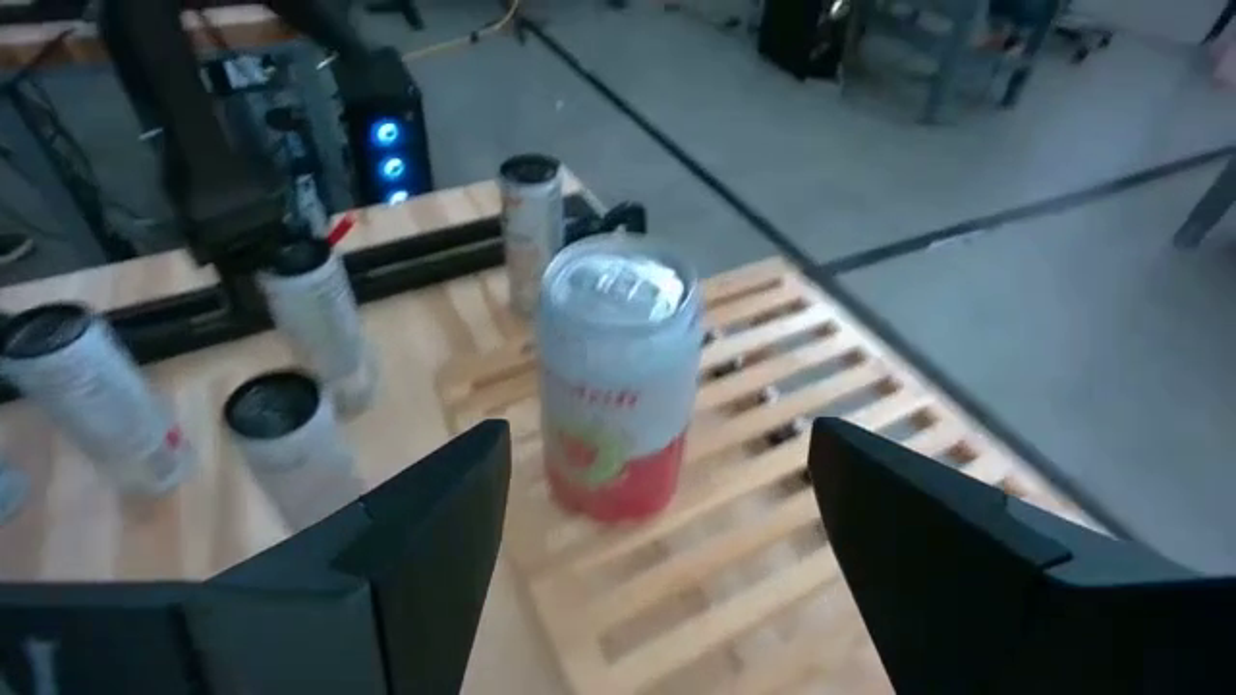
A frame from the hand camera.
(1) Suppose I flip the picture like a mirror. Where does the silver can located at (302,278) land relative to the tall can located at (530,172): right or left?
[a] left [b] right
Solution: [b]
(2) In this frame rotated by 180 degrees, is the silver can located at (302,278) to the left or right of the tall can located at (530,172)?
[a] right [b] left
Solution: [a]
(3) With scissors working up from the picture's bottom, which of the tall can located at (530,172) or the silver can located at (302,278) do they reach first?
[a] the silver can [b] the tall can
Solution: [a]
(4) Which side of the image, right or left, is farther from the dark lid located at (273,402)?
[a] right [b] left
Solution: [a]
